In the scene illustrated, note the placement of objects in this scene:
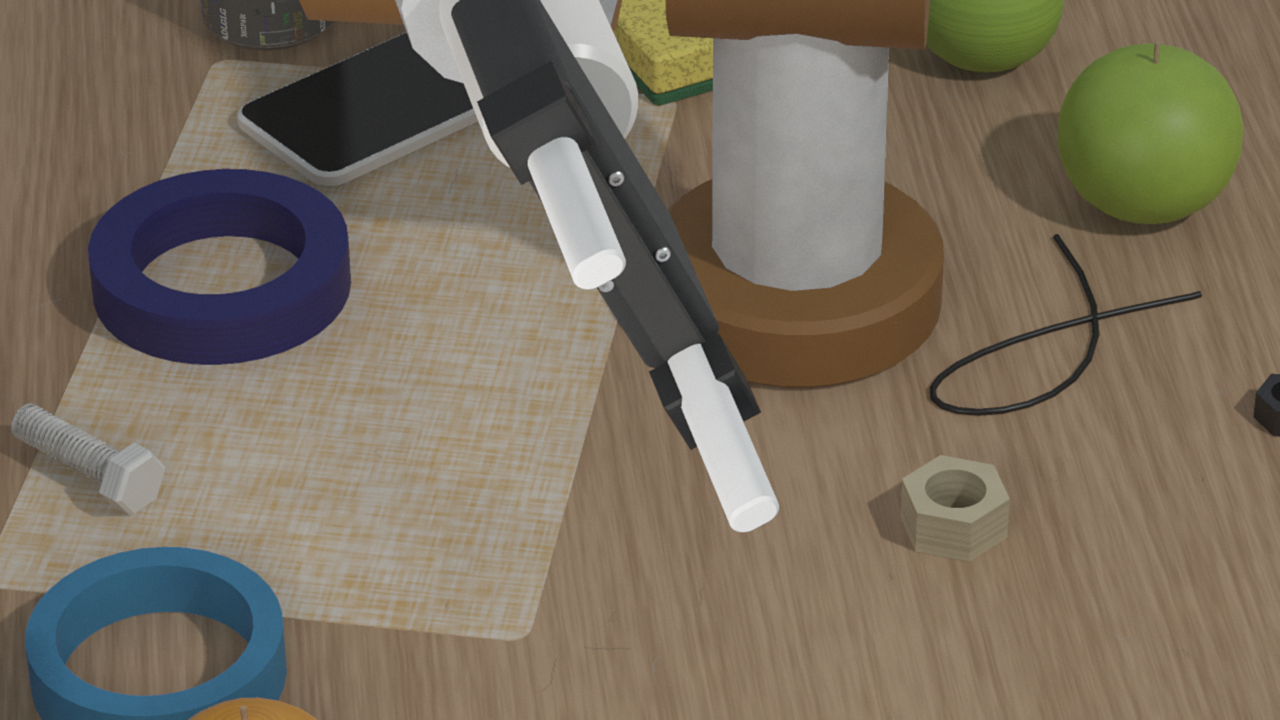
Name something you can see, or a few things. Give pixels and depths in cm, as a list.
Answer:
- bolt (94,458): 164.8 cm
- nut (954,508): 161.6 cm

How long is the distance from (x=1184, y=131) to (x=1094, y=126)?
39mm

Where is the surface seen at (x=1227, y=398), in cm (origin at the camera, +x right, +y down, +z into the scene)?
(24.8, 1.6, 170.5)

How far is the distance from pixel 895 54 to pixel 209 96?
32.4 centimetres

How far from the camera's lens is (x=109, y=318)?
1741mm

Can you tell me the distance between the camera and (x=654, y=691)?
1.56 m

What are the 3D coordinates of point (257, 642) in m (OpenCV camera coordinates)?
(-0.146, 0.108, 1.548)

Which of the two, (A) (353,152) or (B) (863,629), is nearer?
(B) (863,629)

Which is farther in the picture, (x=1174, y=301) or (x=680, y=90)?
(x=680, y=90)

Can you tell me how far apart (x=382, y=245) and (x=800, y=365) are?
212 mm

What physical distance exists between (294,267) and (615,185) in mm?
550

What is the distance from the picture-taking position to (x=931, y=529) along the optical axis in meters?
1.62

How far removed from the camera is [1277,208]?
1815 mm

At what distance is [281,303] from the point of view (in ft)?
5.65

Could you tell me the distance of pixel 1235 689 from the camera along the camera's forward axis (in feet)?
5.12

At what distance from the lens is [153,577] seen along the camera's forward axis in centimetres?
158.8

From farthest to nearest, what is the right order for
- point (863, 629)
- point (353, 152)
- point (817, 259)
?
1. point (353, 152)
2. point (817, 259)
3. point (863, 629)

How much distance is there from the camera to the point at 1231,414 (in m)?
1.70
